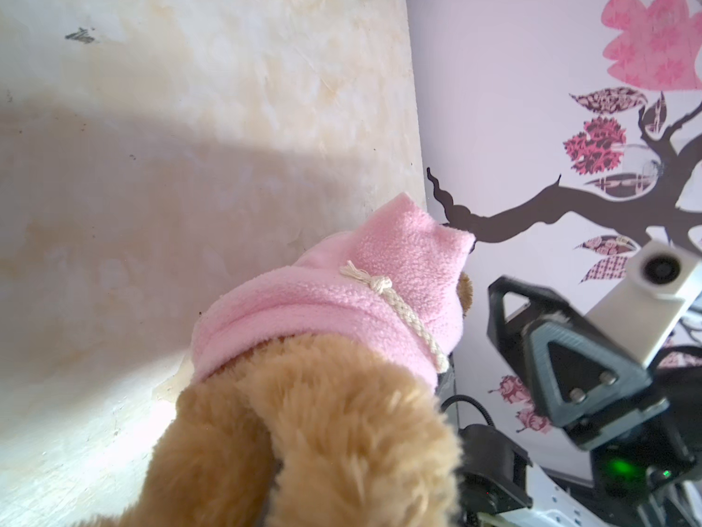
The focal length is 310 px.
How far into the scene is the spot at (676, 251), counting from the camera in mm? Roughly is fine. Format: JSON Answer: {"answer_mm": 240}
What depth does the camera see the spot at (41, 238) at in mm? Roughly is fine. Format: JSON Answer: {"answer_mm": 133}
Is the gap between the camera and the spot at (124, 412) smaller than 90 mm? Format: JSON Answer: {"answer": false}
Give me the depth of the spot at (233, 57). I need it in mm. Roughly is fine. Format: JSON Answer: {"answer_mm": 235}
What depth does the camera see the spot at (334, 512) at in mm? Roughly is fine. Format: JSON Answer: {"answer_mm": 62}
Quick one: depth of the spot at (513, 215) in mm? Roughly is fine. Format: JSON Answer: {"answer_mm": 656}
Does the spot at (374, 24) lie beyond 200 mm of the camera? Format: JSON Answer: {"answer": true}
